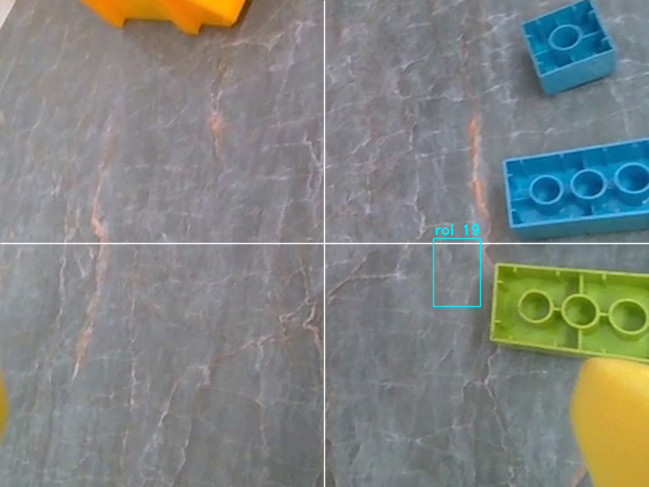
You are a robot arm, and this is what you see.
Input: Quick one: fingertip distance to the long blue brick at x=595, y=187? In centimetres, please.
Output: 19.4 cm
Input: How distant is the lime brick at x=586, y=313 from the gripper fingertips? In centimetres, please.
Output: 17.3 cm
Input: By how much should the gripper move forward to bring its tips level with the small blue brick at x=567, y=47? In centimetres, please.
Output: 18.8 cm
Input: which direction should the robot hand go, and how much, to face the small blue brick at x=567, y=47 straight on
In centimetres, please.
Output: 12.6 cm to the right and 0.9 cm up
